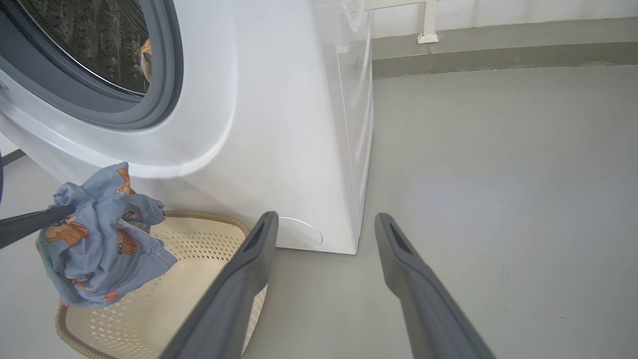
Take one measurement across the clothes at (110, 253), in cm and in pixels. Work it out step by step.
Physical size ≈ 14.2 cm
Edge pixels: (83, 183), (126, 293)
Size in the image = sqrt((126 - 83)^2 + (293 - 183)^2) = 118 px
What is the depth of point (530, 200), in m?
0.449
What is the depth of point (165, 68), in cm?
24.7
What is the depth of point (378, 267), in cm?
42.8
